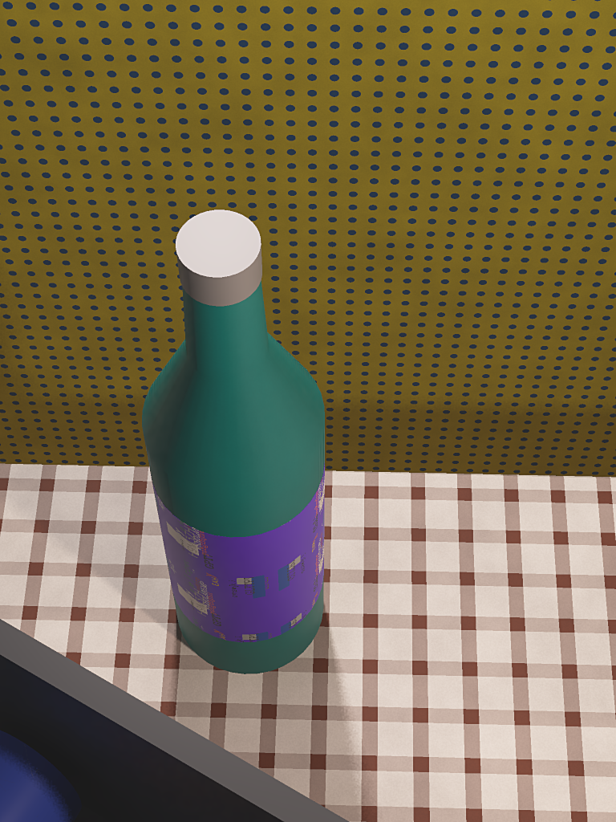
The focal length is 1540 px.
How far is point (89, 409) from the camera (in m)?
1.338
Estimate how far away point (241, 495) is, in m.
0.618
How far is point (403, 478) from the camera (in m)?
0.835
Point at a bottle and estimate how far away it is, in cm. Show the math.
Position in the image: (237, 461)
Opposite edges: (145, 441), (324, 441)
Span in the image = 324 - 145 = 179 px
Actual span ≈ 7.3 cm
Distance from the camera = focal length × actual span / span in the image = 1540 × 7.3 / 179 = 62.8 cm
